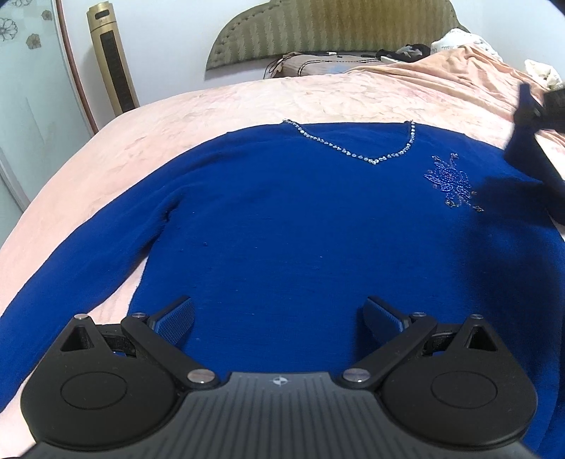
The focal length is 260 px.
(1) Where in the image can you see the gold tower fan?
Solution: 113,59
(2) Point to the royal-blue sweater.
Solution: 282,226
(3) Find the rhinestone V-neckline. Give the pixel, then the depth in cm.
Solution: 375,160, 27.0 cm
